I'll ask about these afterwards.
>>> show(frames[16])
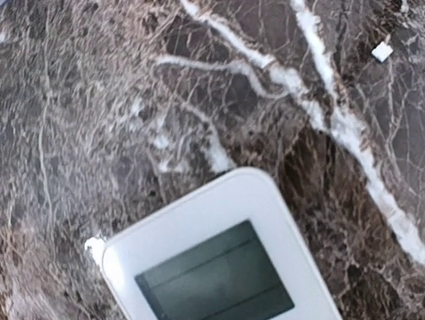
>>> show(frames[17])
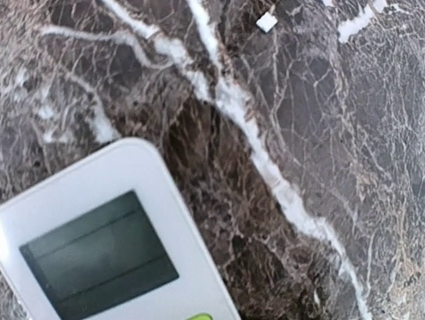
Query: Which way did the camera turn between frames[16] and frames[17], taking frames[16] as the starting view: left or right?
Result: Right
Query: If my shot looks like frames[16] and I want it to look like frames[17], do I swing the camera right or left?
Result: Right
